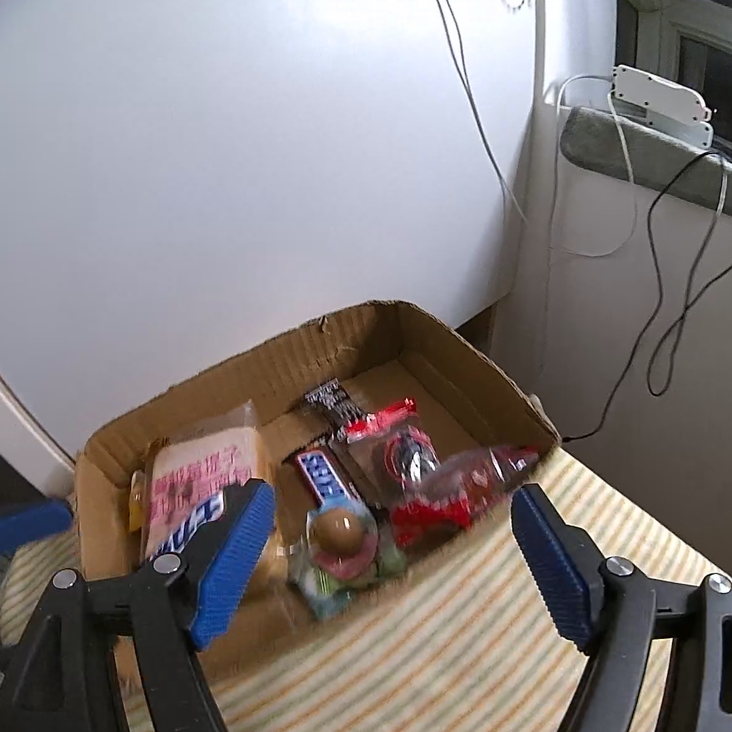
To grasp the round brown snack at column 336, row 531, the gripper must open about 0.029 m.
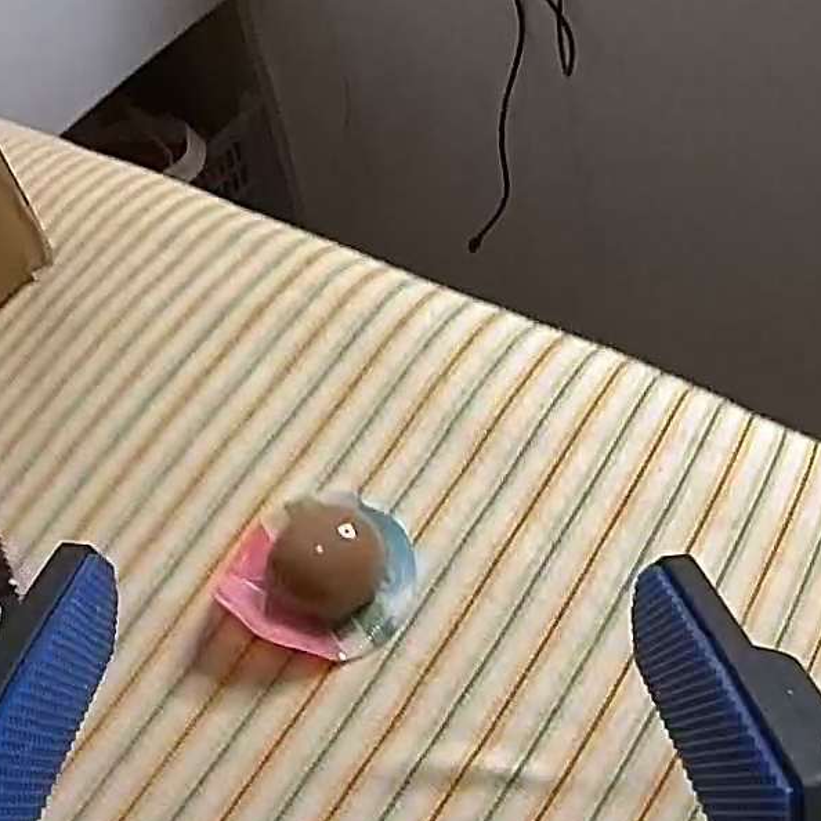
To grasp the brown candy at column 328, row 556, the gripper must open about 0.025 m.
